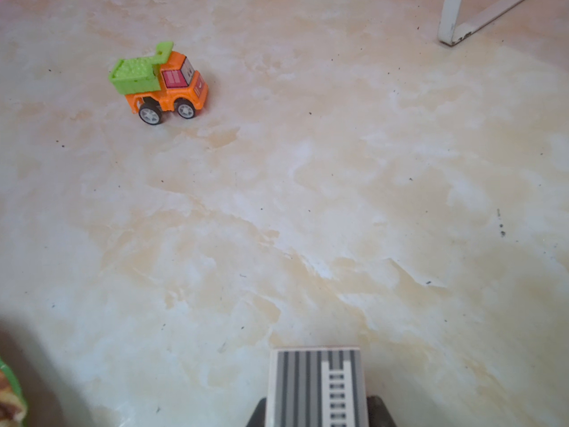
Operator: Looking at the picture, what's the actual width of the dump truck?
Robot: Roughly 4.6 cm.
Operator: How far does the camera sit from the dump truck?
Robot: Roughly 18.1 cm.
